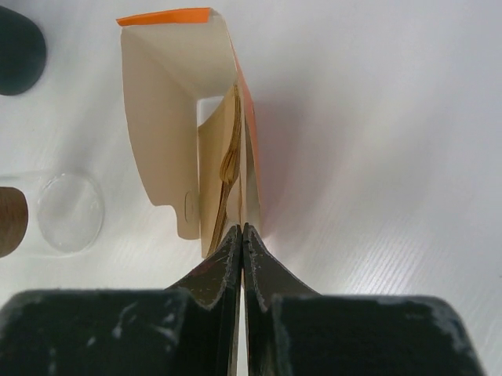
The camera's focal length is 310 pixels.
In the direction the fingers point, how far is the brown filter at (x=12, y=200) ahead of the jaws in centimeters? Digits only.
6.1
Would you say the brown filter at (x=12, y=200) is left or right of the gripper?
left
